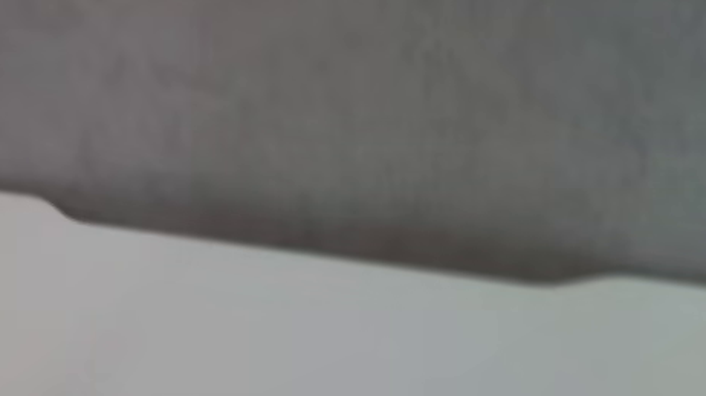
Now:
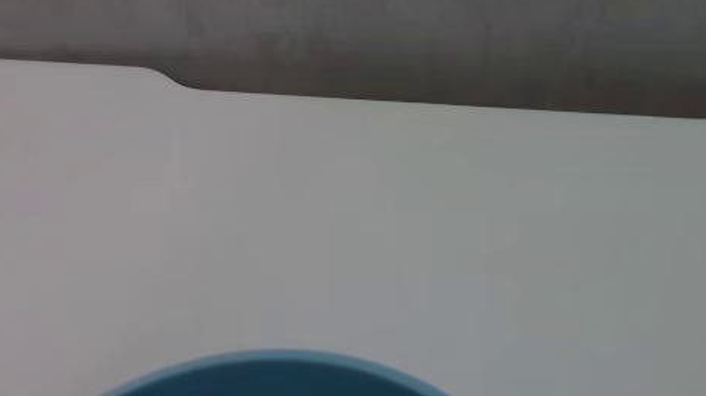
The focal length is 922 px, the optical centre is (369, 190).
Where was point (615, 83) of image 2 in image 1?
[462, 246]
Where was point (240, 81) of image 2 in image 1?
[125, 214]
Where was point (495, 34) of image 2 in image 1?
[360, 194]
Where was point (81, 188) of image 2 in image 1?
out of view
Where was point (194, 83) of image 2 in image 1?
[81, 212]
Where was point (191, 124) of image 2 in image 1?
[71, 257]
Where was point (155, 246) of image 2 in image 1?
[20, 381]
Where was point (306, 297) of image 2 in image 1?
out of view
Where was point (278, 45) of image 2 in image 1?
[164, 185]
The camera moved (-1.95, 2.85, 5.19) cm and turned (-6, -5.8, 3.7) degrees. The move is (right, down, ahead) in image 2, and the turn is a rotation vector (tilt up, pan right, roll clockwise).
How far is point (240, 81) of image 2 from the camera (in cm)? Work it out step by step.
Match in image 1: (125, 214)
Lens distortion: small
Corrected for the turn = (125, 214) rotated by (6, 5.8, -3.7) degrees = (221, 130)
Parallax in y = 130 - 81 = 49 px
Pixels from centre = 130 - 190 = -60 px
Depth = (focal length * move down - pixels from centre * move ahead) / parallax = (922 * 2.85 - (-60) * 5.19) / 49 = (2627.7 - (-311.4)) / 49 = 2939.1 / 49 = 60.0 cm
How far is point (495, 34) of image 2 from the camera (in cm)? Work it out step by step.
Match in image 1: (360, 194)
Lens distortion: small
Corrected for the turn = (360, 194) rotated by (6, 5.8, -3.7) degrees = (451, 94)
Parallax in y = 94 - 34 = 60 px
Pixels from centre = 94 - 190 = -96 px
Depth = (focal length * move down - pixels from centre * move ahead) / parallax = (922 * 2.85 - (-96) * 5.19) / 60 = (2627.7 - (-498.24)) / 60 = 3125.94 / 60 = 52.1 cm
